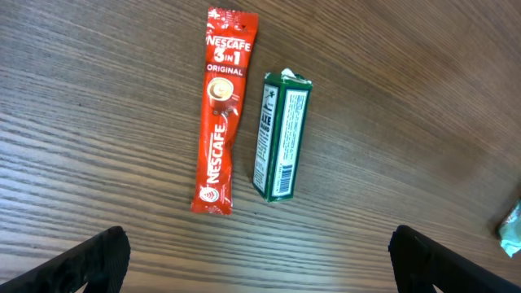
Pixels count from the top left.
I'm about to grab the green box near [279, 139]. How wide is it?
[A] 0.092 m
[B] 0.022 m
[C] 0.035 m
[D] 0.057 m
[C] 0.035 m

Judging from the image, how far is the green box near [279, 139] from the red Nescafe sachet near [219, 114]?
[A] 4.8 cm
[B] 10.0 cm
[A] 4.8 cm

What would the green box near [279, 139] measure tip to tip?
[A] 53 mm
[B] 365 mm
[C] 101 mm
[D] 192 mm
[C] 101 mm

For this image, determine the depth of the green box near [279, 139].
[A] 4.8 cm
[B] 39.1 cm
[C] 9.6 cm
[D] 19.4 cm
[D] 19.4 cm

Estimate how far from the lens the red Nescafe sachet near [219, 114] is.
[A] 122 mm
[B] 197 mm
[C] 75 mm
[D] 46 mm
[B] 197 mm

